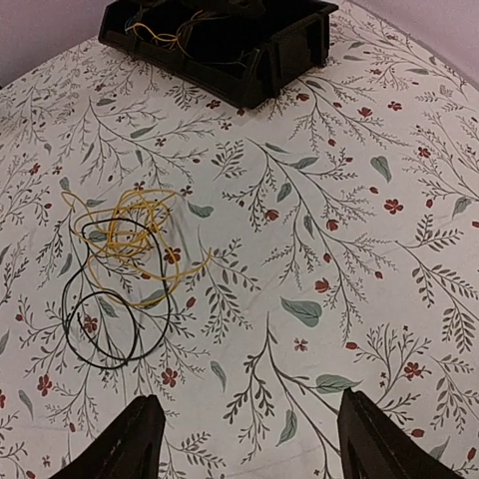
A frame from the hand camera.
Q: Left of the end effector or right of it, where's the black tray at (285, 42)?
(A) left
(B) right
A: (B)
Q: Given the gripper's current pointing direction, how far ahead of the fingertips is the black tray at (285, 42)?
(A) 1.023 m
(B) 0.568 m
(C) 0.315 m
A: (C)
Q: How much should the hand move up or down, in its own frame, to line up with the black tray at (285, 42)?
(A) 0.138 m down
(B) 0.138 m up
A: (B)
